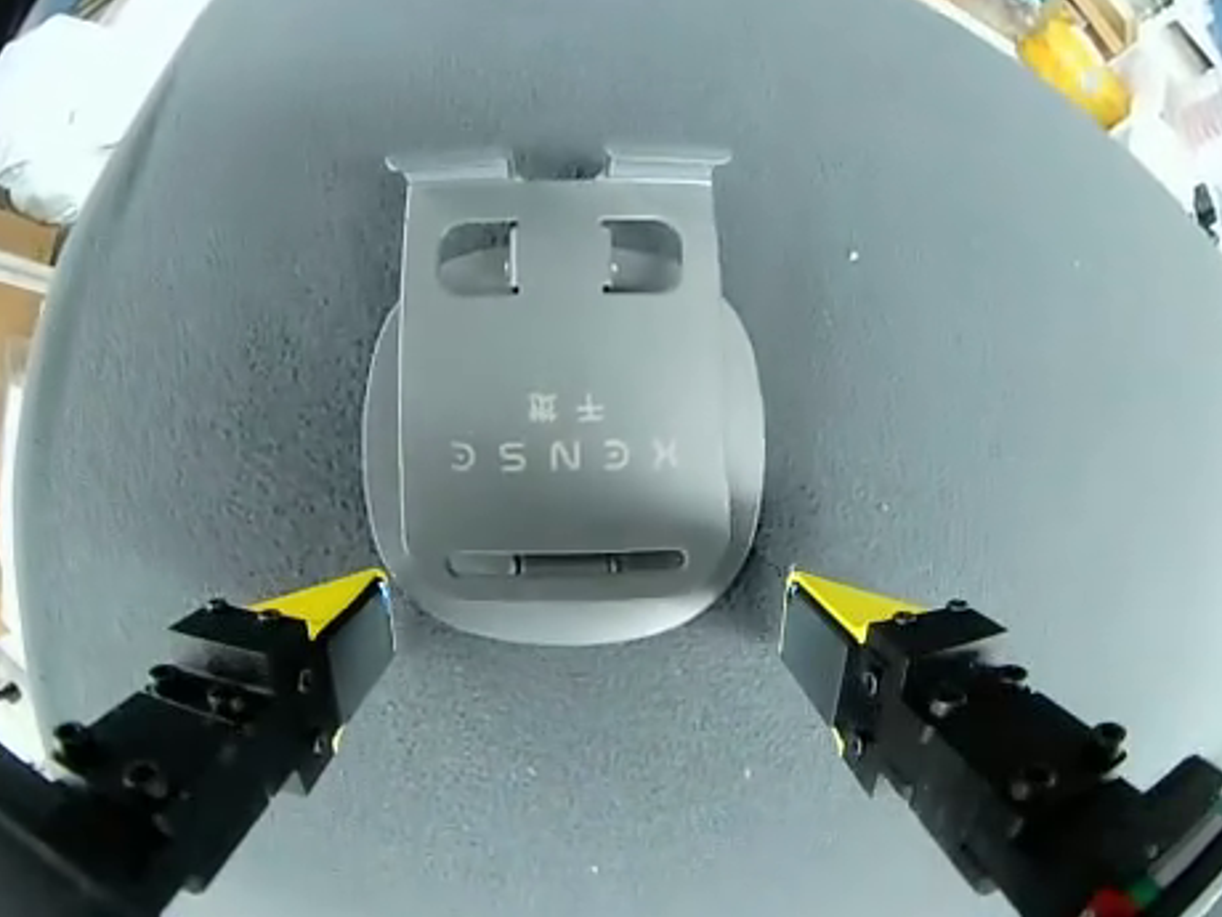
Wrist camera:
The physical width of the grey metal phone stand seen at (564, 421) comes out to 8.3 cm.
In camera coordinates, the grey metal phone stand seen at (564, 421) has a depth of 9.6 cm.
